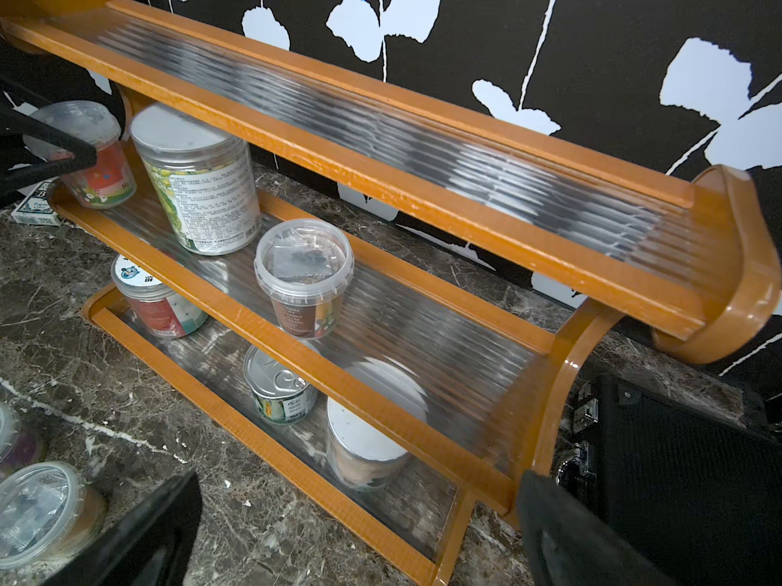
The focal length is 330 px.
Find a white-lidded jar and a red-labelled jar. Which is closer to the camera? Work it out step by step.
White-lidded jar: at (197, 159), depth ≈ 24.1 cm
Red-labelled jar: at (164, 310), depth ≈ 37.3 cm
Comparison: 24.1 < 37.3
Closer: white-lidded jar
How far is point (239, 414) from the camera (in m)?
0.358
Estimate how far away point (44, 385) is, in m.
0.384
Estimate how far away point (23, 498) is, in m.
0.269
